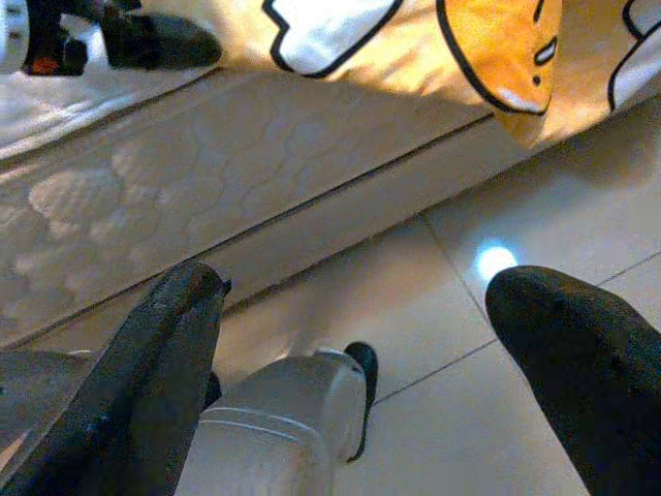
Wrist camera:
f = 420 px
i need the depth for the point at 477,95 It's 28.7 cm away.
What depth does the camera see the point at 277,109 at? It's 34.1 cm away.
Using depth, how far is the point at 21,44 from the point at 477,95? Just about 26.4 cm.
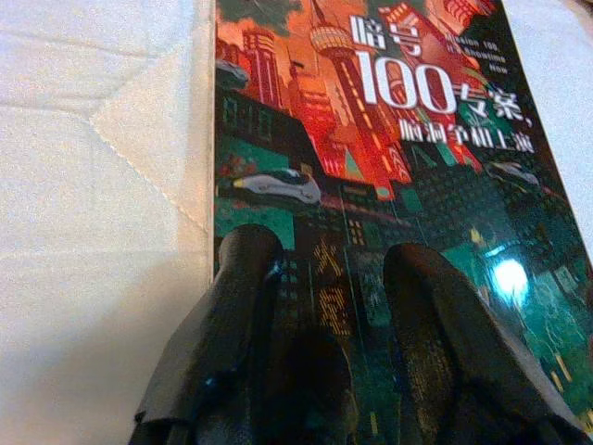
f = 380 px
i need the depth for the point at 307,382 It's 9.9 cm away.
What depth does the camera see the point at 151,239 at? It's 10.8 cm away.
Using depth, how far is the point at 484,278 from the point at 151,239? Just about 10.8 cm.
